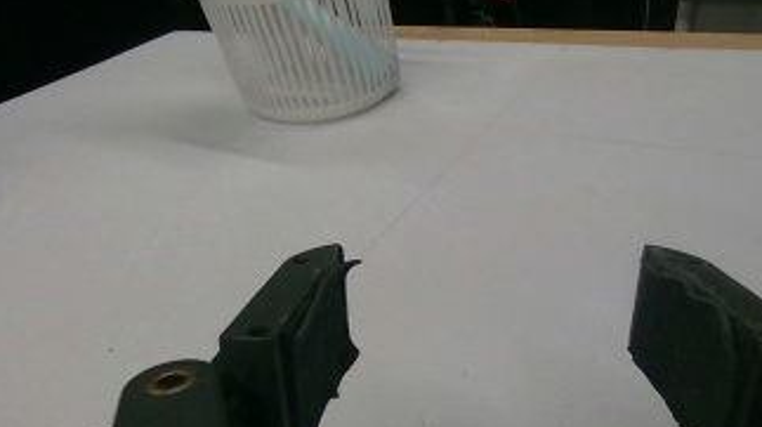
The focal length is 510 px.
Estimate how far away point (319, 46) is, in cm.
31.9
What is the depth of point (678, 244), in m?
0.216
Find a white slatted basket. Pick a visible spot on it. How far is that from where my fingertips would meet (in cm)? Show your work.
Where the fingertips would meet: at (490, 298), depth ≈ 11.2 cm
White slatted basket: at (305, 36), depth ≈ 31.3 cm
Ahead = object depth - fingertip depth = 31.3 - 11.2 = 20.1 cm
Right of the fingertips ≈ -9.7 cm
Down from the fingertips ≈ -14.9 cm
Total distance = √(ahead² + right² + down²) = √(20.1² + (-9.7)² + (-14.9)²) = 26.8 cm
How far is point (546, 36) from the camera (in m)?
0.444
